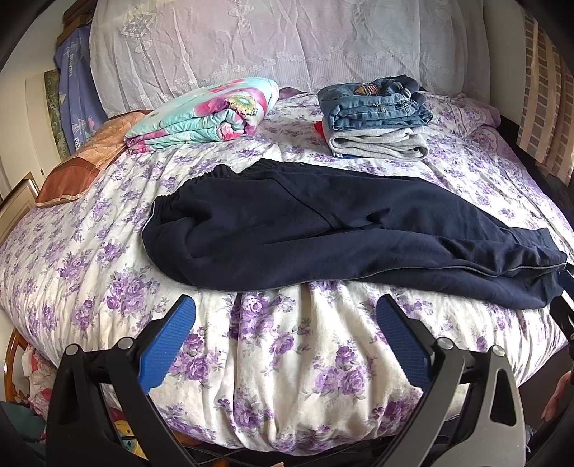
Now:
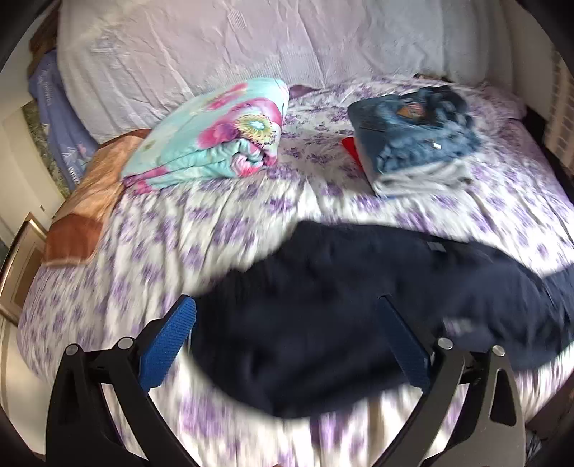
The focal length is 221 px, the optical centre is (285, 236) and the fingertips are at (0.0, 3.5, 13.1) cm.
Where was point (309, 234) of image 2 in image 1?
[265, 163]
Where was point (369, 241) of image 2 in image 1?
[315, 169]
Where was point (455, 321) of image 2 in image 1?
[398, 227]
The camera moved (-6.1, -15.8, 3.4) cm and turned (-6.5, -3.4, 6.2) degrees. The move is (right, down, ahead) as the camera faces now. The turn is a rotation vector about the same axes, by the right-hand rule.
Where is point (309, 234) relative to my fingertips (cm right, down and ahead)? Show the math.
In image 1: (265, 163)
Lens distortion: small
With the camera's turn undone = (265, 163) rotated by (6.5, 3.4, -6.2) degrees = (268, 136)
Parallax in y = 136 - 234 = -98 px
Pixels from centre = 136 - 236 = -100 px
Depth = (focal length * move down - pixels from centre * move ahead) / parallax = (221 * (-15.8) - (-100) * 3.4) / (-98) = (-3491.8 - (-340)) / (-98) = -3151.8 / (-98) = 32.2 cm
Right of the camera = (x - centre x) * depth / focal length = (309 - 285) * 32.2 / 221 = 3.5 cm
Down from the camera = (y - centre y) * depth / focal length = (234 - 236) * 32.2 / 221 = -0.3 cm
Offset = (right, down, depth) - fingertips = (3.5, -0.3, 32.2) - (0.0, 3.5, 13.1) = (3.5, -3.8, 19.1) cm
If I closed now, would that point be between the fingertips? no
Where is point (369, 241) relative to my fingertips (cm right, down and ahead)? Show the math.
In image 1: (315, 169)
Lens distortion: small
With the camera's turn undone = (315, 169) rotated by (6.5, 3.4, -6.2) degrees = (321, 136)
Parallax in y = 136 - 241 = -105 px
Pixels from centre = 136 - 236 = -100 px
Depth = (focal length * move down - pixels from centre * move ahead) / parallax = (221 * (-15.8) - (-100) * 3.4) / (-105) = (-3491.8 - (-340)) / (-105) = -3151.8 / (-105) = 30.0 cm
Right of the camera: about 12.1 cm
Down from the camera: about 0.8 cm
Offset = (right, down, depth) - fingertips = (12.1, 0.8, 30.0) - (0.0, 3.5, 13.1) = (12.1, -2.7, 16.9) cm
If I closed now, would that point be between the fingertips? no
